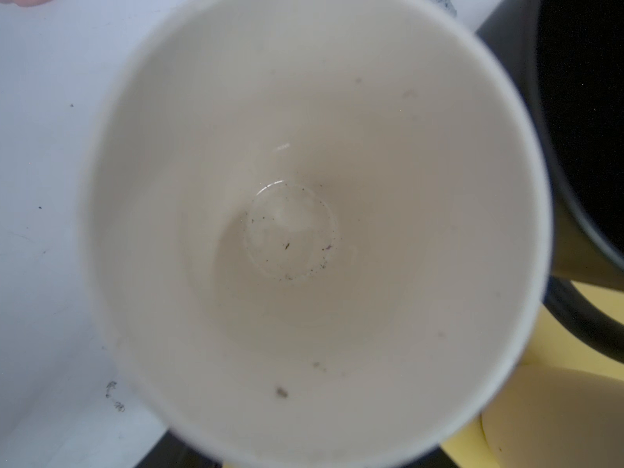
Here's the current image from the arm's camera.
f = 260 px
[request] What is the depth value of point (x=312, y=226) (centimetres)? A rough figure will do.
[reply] 14 centimetres
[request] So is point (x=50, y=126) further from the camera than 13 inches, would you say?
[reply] no
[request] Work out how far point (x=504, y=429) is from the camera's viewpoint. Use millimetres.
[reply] 140 millimetres
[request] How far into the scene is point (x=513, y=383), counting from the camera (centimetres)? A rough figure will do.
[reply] 15 centimetres
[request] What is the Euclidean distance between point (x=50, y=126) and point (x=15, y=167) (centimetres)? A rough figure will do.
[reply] 3 centimetres
